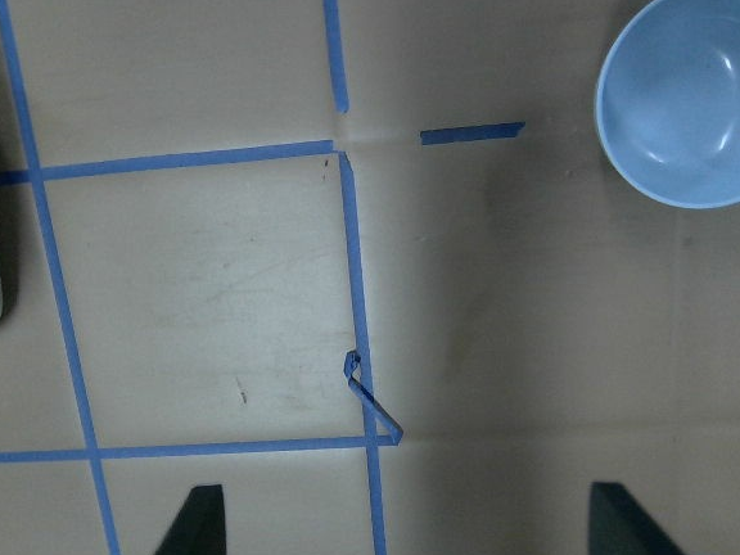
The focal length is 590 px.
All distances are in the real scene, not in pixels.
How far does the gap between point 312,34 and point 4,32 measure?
8.96 inches

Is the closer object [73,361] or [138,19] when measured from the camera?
[138,19]

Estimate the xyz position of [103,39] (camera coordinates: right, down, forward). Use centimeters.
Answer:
(-19.3, -17.2, 42.6)

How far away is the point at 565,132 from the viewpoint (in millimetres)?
423

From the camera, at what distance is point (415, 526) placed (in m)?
0.504

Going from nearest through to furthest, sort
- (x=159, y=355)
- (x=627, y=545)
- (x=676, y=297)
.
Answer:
1. (x=627, y=545)
2. (x=676, y=297)
3. (x=159, y=355)

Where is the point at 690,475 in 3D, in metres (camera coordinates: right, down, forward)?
(0.257, 0.159, 0.478)

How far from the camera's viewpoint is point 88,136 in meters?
0.443

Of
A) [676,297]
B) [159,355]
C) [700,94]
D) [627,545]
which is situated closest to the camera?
[627,545]

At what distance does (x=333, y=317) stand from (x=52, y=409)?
0.255m

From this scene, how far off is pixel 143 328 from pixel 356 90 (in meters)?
0.251

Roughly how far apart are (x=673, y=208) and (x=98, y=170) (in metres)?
0.428

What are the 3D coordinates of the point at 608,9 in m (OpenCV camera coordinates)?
(0.162, -0.182, 0.403)

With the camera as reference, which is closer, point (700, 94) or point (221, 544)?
point (221, 544)

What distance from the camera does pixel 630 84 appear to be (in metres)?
0.399

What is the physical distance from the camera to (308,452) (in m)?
0.494

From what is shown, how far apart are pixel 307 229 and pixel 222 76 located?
126mm

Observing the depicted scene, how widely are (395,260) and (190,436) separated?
0.228 metres

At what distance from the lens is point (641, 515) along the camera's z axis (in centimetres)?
12.6

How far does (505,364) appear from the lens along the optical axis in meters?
0.465

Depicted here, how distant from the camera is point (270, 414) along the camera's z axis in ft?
1.600

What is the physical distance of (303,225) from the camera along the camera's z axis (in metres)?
0.449
